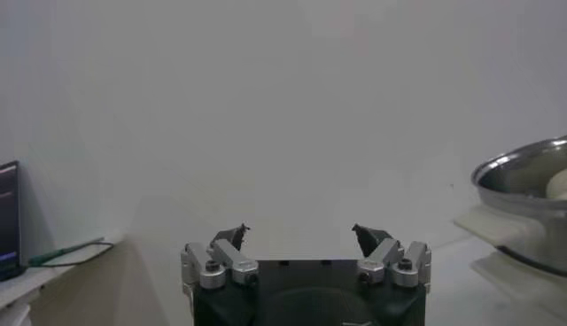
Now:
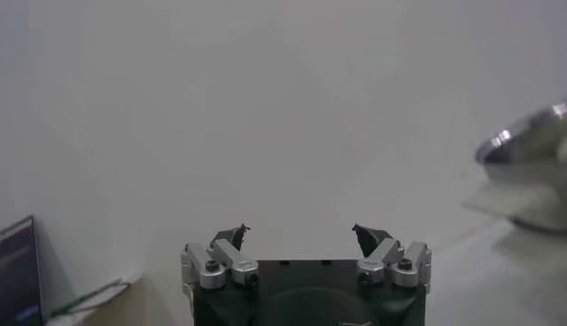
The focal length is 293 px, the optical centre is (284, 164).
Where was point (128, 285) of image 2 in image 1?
[110, 246]
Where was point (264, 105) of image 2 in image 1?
[271, 88]
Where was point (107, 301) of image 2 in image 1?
[89, 259]
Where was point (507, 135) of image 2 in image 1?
[505, 161]
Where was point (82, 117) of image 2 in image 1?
[82, 69]
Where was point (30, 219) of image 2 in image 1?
[14, 165]
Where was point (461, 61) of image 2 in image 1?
[472, 76]
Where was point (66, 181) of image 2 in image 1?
[58, 132]
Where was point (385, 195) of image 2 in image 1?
[375, 195]
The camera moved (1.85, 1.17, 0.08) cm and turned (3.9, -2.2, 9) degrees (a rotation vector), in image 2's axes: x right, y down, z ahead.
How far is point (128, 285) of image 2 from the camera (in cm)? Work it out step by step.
Same point in image 1: (110, 246)
Lens distortion: small
Without the rotation = (110, 246) rotated by (-3.9, 2.2, -9) degrees = (137, 292)
Shift in x = 137 - 128 = 9 px, too small to triangulate
Depth by eye ~ 56.3 cm
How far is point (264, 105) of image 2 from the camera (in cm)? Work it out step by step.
Same point in image 1: (271, 88)
Lens distortion: small
Without the rotation = (271, 88) rotated by (-3.9, 2.2, -9) degrees = (272, 111)
Shift in x = 272 - 264 = 8 px, too small to triangulate
Depth by eye ~ 65.2 cm
